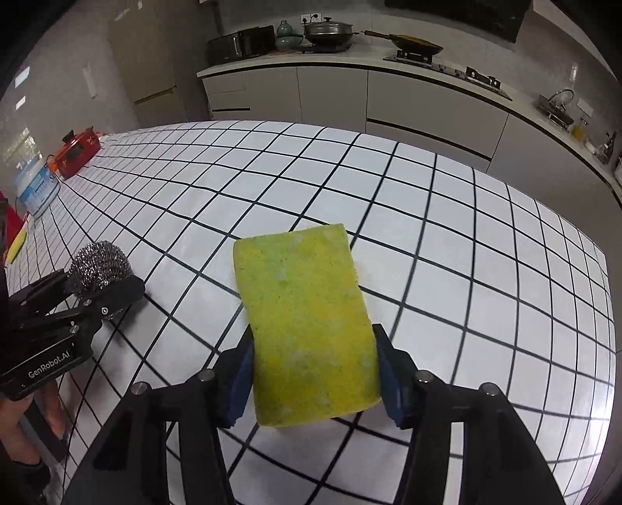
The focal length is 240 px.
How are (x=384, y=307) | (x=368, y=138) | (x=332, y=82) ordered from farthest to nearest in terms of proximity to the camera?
(x=332, y=82), (x=368, y=138), (x=384, y=307)

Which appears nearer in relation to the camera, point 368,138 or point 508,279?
point 508,279

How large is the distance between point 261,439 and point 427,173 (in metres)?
0.25

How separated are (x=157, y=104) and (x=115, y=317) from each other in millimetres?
2262

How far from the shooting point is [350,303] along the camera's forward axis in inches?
4.00

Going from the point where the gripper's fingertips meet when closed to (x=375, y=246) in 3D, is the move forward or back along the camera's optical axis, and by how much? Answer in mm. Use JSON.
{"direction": "forward", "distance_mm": 33}

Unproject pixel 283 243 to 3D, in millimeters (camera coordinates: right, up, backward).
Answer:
(-15, 13, -119)

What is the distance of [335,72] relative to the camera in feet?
3.22

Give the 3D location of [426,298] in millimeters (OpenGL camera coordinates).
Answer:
(72, -19, -139)

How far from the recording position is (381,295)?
0.14 m

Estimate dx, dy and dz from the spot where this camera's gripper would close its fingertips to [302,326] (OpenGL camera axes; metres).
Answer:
(-0.006, 0.013, 0.033)

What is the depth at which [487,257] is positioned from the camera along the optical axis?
0.493 ft

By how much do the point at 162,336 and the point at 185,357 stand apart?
0.082ft

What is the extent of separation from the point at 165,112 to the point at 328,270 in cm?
228.7

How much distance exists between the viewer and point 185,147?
278mm

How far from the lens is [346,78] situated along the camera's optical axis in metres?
0.99

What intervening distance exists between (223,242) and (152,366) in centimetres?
10.7

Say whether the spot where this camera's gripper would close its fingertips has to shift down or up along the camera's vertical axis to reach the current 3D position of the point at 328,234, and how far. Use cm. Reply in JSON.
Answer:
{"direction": "up", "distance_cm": 5.4}

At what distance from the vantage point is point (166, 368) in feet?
0.41

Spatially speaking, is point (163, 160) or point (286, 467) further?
point (163, 160)

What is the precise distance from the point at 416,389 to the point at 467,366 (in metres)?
0.08

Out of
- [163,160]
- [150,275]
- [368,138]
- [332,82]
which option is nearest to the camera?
[150,275]

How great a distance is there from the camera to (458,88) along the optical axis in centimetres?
75.9

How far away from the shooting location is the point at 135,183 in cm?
24.7

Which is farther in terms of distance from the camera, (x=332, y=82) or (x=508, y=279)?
(x=332, y=82)

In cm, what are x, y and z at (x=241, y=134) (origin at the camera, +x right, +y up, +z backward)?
(-9.5, 17.8, -27.1)

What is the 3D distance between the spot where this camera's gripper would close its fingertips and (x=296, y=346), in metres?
0.04
